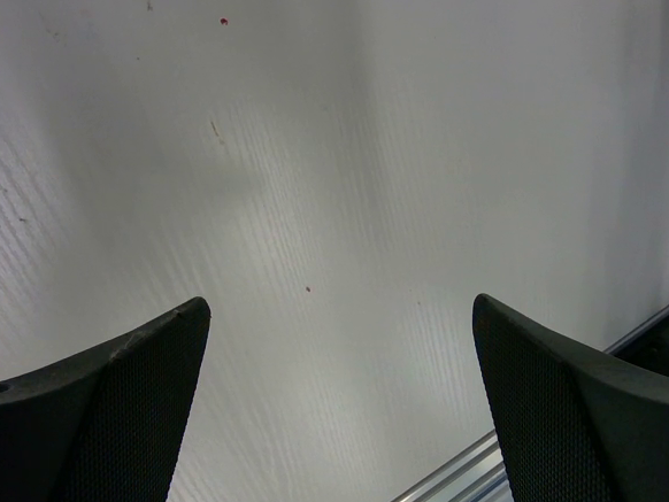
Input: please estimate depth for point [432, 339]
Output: The camera is separated from point [432, 339] by 31.0 centimetres.
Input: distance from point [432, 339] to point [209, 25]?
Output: Measured point to point, point [432, 339] and point [209, 25] are 23.2 centimetres apart.
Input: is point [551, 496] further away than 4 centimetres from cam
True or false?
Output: true
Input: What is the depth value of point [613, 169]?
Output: In this image, the depth of point [613, 169] is roughly 34.8 centimetres.
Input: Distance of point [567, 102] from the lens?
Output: Point [567, 102] sits 30.1 centimetres from the camera.
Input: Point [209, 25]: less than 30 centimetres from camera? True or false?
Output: true
